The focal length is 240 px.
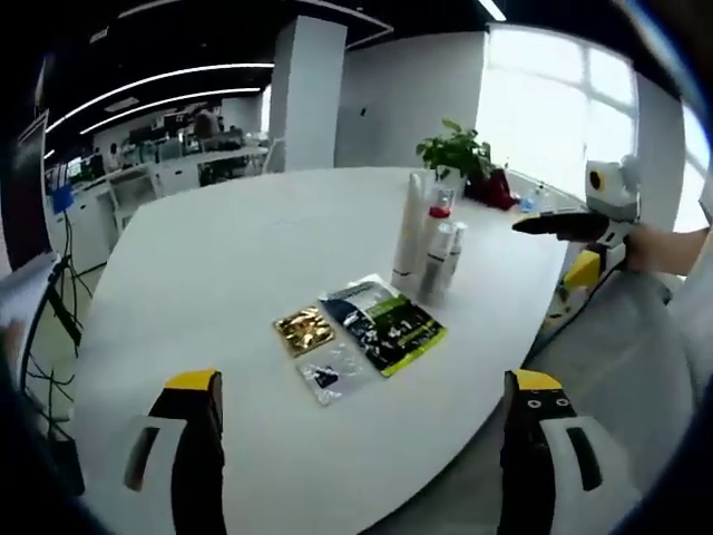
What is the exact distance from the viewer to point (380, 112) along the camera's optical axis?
9.210 ft

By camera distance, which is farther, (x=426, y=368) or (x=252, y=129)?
(x=252, y=129)

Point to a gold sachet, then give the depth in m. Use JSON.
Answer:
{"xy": [306, 330], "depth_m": 0.290}

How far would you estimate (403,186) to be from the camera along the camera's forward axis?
101.8 centimetres

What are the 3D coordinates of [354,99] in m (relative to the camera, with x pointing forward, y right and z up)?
(3.029, -0.107, 2.627)

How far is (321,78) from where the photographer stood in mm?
2210

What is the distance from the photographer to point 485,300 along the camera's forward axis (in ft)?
1.23

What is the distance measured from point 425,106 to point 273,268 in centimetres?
291.9

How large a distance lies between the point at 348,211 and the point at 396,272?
34.9cm

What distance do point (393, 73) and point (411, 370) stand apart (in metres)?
3.52

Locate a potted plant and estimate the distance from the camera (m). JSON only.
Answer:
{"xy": [455, 149], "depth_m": 0.886}

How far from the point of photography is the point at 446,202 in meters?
0.34

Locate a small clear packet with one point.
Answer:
(328, 373)

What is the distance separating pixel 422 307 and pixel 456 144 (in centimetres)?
86.2

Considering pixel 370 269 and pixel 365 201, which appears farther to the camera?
pixel 365 201

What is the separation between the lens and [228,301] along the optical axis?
312 mm

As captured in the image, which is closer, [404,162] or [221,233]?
[221,233]

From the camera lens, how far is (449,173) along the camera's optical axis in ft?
3.14

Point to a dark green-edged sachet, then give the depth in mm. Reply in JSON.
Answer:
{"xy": [382, 324], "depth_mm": 307}

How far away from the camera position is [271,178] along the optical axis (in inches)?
37.79

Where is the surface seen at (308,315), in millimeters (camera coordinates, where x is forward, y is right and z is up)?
(310, -73, -66)
